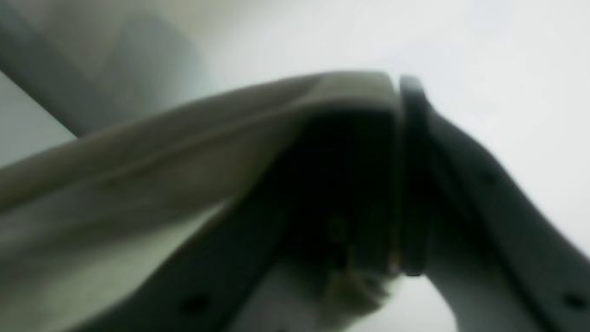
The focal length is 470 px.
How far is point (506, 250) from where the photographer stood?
0.210 ft

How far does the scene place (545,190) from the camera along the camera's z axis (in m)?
0.565

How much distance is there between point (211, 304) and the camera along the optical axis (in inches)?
2.50

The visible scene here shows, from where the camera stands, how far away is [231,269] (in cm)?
7.0

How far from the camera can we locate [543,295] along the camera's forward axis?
56 millimetres

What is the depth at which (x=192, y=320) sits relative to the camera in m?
0.061

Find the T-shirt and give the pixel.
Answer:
(52,200)

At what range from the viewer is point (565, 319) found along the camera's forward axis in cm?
5.1
